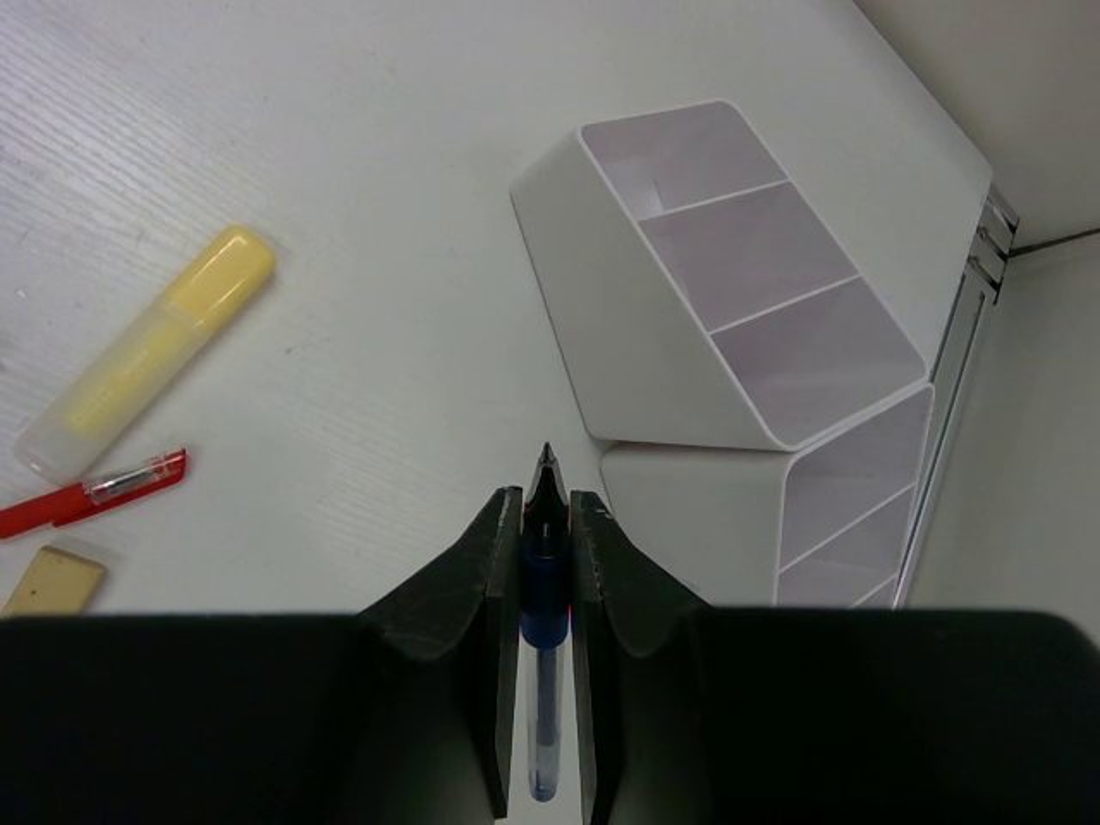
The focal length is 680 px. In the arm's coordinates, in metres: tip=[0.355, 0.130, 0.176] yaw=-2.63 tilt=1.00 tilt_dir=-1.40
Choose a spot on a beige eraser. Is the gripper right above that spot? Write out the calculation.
Beige eraser: at (59, 583)
Where the gripper would land: (368, 477)
Gap right in the picture ≈ -0.113 m
Gap up in the picture ≈ -0.036 m
Picture right, in the arm's axes = (cos(yaw), sin(yaw)) = (cos(-2.63), sin(-2.63)) = (-0.872, -0.490)
Picture up, in the arm's axes = (-sin(yaw), cos(yaw)) = (0.490, -0.872)
Move = gap right × picture right + gap up × picture up = -0.113 × (-0.872, -0.490) + (-0.036) × (0.490, -0.872) = (0.081, 0.087) m
Goal = tip + move = (0.355, 0.130) + (0.081, 0.087) = (0.436, 0.217) m
Length of the move = √(0.081² + 0.087²) = 0.119 m
Lined up (within 0.02 m)? 0.119 ≥ 0.02, so no
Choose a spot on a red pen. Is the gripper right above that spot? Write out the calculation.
Red pen: at (81, 499)
Where the gripper would land: (368, 477)
Gap right in the picture ≈ -0.108 m
Gap up in the picture ≈ -0.006 m
Picture right, in the arm's axes = (cos(yaw), sin(yaw)) = (cos(-2.63), sin(-2.63)) = (-0.872, -0.490)
Picture up, in the arm's axes = (-sin(yaw), cos(yaw)) = (0.490, -0.872)
Move = gap right × picture right + gap up × picture up = -0.108 × (-0.872, -0.490) + (-0.006) × (0.490, -0.872) = (0.091, 0.058) m
Goal = tip + move = (0.355, 0.130) + (0.091, 0.058) = (0.446, 0.188) m
Length of the move = √(0.091² + 0.058²) = 0.108 m
Lined up (within 0.02 m)? 0.108 ≥ 0.02, so no
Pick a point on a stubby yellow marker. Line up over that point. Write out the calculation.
Stubby yellow marker: at (93, 411)
Where the gripper would land: (368, 477)
Gap right in the picture ≈ -0.104 m
Gap up in the picture ≈ 0.026 m
Picture right, in the arm's axes = (cos(yaw), sin(yaw)) = (cos(-2.63), sin(-2.63)) = (-0.872, -0.490)
Picture up, in the arm's axes = (-sin(yaw), cos(yaw)) = (0.490, -0.872)
Move = gap right × picture right + gap up × picture up = -0.104 × (-0.872, -0.490) + 0.026 × (0.490, -0.872) = (0.103, 0.028) m
Goal = tip + move = (0.355, 0.130) + (0.103, 0.028) = (0.458, 0.158) m
Length of the move = √(0.103² + 0.028²) = 0.107 m
Lined up before moving (within 0.02 m)? 0.107 ≥ 0.02, so no
